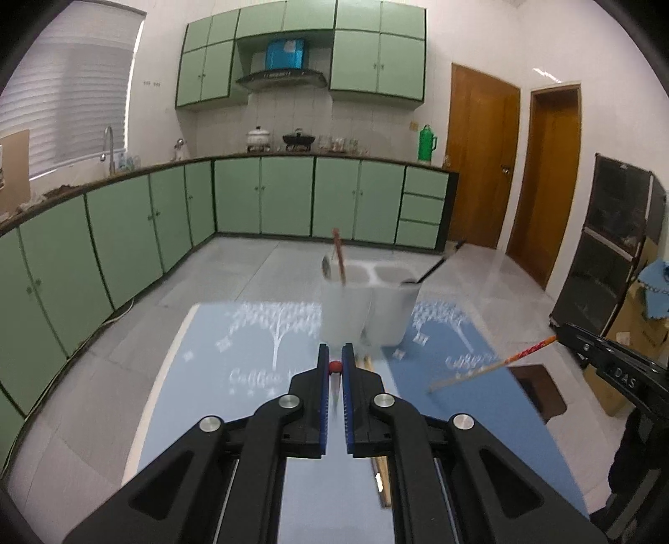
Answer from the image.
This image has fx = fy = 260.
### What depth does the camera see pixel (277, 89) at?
203.1 centimetres

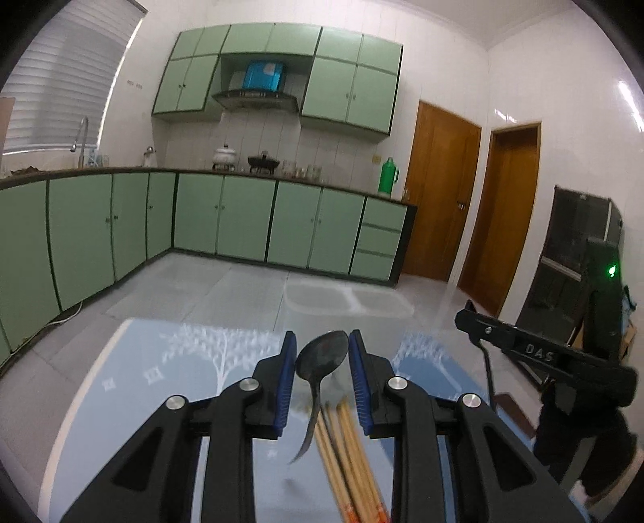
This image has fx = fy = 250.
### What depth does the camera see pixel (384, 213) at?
200.7 centimetres

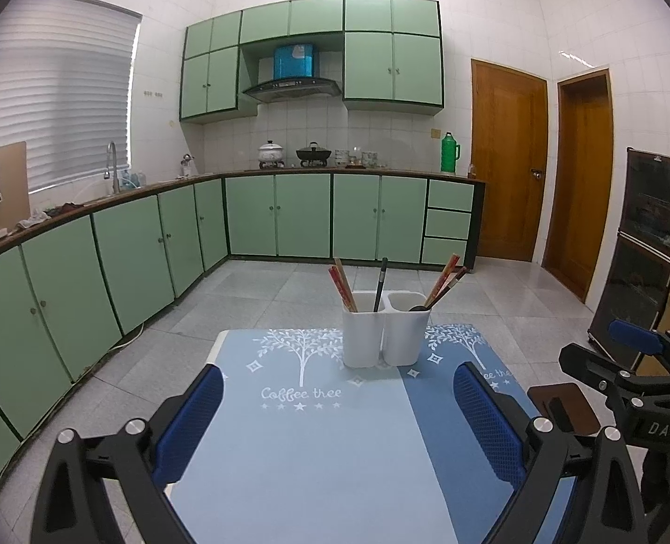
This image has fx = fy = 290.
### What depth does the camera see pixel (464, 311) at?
170.2 centimetres

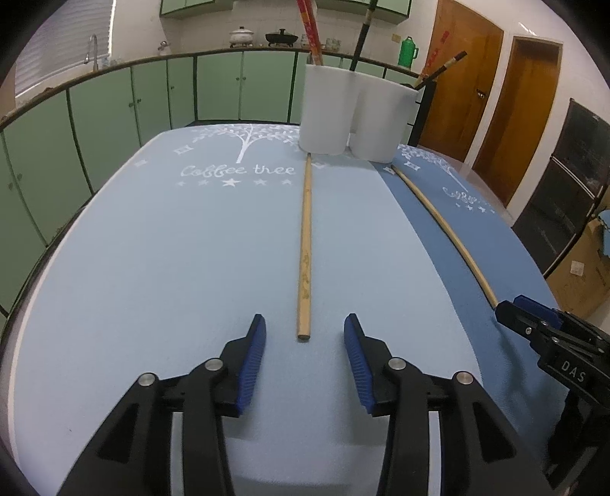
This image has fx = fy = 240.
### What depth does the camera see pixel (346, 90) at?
22.7 centimetres

